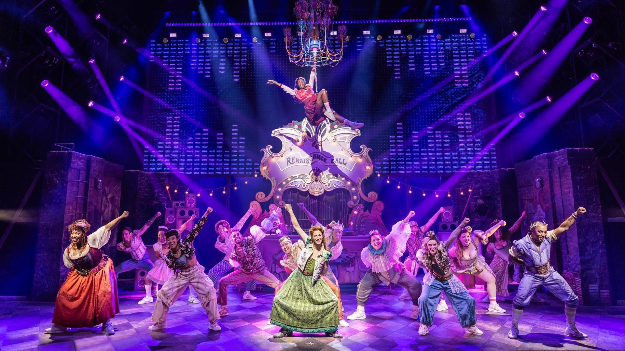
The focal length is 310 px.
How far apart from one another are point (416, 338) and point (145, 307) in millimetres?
4833

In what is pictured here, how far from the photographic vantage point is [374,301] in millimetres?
6305

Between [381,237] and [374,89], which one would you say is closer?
[381,237]

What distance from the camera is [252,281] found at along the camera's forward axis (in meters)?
6.68

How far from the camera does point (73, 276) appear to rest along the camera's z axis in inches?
177

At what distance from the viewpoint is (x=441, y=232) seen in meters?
7.79

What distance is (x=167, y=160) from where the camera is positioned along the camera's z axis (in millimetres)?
8969

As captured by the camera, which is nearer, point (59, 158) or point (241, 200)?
point (59, 158)

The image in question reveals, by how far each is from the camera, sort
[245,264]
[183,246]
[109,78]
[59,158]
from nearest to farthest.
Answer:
[183,246] < [245,264] < [59,158] < [109,78]

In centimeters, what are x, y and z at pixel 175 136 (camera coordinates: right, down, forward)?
(-400, -116, 913)

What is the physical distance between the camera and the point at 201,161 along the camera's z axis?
9.06 meters

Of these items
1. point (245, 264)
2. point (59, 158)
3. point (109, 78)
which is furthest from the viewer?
point (109, 78)

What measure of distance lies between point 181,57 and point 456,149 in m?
8.58

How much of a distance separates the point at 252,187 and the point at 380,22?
629 centimetres

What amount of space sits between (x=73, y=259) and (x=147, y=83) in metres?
6.53

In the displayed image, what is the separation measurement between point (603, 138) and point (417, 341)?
242 inches

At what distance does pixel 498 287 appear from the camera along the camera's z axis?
20.7ft

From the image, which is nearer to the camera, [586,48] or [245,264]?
[245,264]

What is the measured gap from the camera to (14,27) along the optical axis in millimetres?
6758

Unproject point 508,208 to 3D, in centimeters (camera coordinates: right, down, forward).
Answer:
(501, 84, 796)

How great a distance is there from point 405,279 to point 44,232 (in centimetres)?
715

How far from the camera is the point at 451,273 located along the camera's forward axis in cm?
441

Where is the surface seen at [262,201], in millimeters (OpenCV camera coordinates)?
(-1382, 738, 8680)
